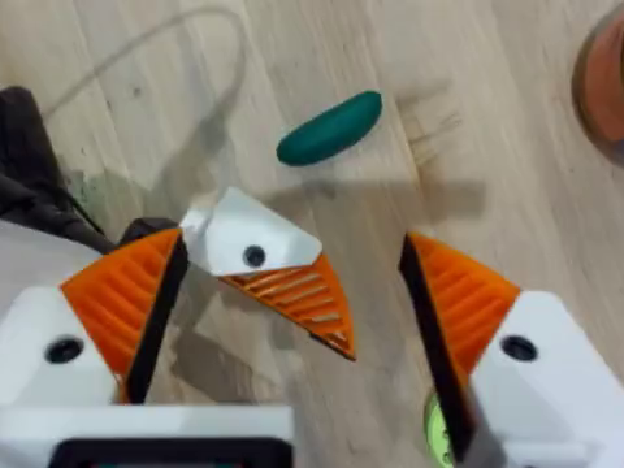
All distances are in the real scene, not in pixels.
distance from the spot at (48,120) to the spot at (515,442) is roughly 16.5 in
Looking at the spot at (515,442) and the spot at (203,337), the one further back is the spot at (203,337).
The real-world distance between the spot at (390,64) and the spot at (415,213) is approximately 4.8 in.
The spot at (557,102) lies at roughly 15.0 in from the camera.
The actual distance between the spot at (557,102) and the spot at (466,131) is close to 2.9 in.
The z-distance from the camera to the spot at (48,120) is 15.4 in.
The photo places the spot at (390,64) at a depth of 15.0 in.
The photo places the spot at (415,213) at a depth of 15.4 in.
